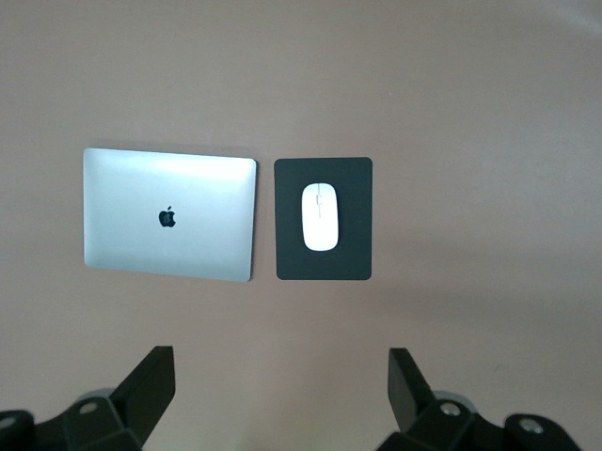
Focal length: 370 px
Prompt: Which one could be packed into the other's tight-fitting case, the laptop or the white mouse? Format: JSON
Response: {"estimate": "the white mouse"}

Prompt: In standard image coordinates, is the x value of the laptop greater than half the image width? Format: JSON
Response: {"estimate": "no"}

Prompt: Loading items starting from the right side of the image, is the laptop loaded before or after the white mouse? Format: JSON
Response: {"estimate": "after"}

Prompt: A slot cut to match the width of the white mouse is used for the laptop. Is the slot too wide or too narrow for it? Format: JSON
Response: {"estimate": "too narrow"}

